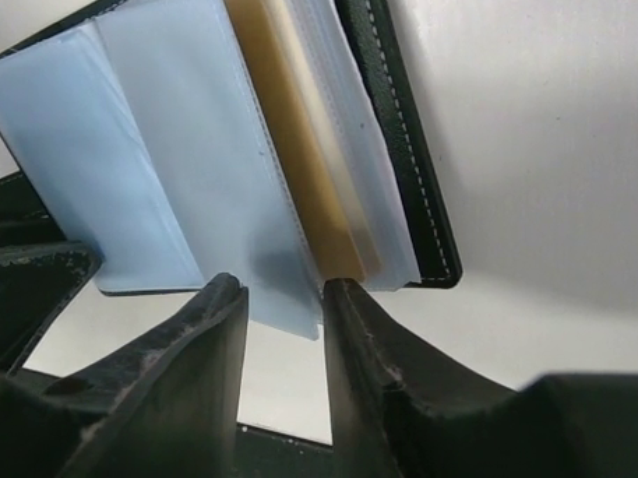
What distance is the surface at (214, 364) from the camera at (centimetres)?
10.3
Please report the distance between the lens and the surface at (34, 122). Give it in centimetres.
17.7
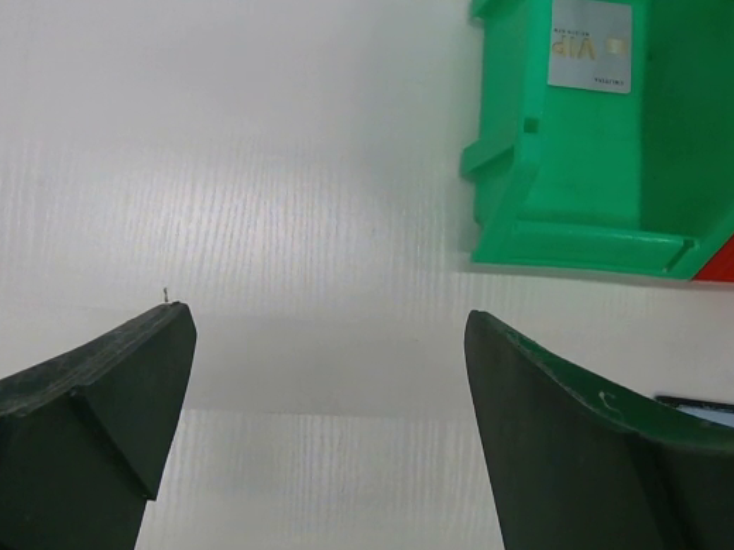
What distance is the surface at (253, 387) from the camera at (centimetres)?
28.6
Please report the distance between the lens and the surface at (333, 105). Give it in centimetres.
29.9
